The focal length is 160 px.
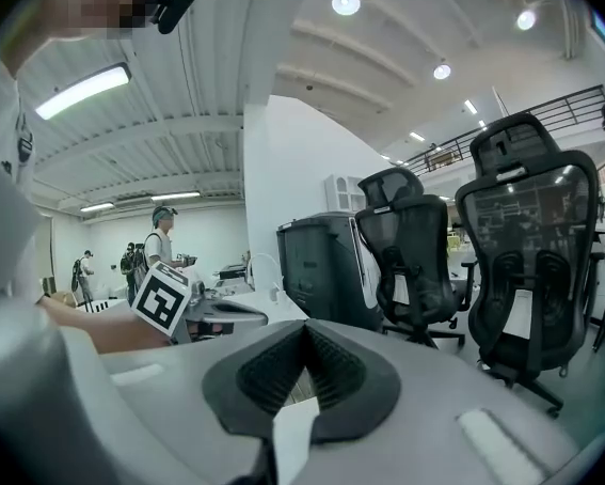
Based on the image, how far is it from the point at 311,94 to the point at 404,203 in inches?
205.97

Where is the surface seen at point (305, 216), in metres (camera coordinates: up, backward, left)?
(0.379, -2.306, -0.046)

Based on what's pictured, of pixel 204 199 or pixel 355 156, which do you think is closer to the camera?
pixel 355 156

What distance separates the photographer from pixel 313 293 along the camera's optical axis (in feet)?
3.546

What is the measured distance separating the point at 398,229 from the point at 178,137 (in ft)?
9.423

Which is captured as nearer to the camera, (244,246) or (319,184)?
(319,184)

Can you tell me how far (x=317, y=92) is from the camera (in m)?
3.708

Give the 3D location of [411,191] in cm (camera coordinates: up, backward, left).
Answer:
(21.3, -58.3, -45.8)

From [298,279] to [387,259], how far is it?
2.134 feet

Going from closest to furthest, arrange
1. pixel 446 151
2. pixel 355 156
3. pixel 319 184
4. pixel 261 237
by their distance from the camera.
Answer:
pixel 261 237 → pixel 319 184 → pixel 355 156 → pixel 446 151

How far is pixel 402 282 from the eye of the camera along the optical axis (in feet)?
2.362

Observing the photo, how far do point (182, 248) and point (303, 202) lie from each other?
3456 mm

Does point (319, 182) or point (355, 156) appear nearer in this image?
point (319, 182)

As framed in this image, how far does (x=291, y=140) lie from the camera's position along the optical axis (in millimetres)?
2293

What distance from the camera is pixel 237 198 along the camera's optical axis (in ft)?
13.719

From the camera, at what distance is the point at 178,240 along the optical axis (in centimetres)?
359.7

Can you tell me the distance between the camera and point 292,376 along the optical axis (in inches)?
3.41

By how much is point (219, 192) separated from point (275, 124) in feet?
8.181

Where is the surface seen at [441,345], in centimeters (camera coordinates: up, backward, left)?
(-75.8, -83.0, -100.5)

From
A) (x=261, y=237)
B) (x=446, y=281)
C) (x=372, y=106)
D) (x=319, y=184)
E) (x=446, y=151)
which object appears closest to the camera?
(x=446, y=281)

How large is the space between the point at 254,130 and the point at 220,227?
126.68 inches

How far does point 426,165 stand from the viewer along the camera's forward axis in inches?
172.05

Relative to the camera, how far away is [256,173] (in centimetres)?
137.0
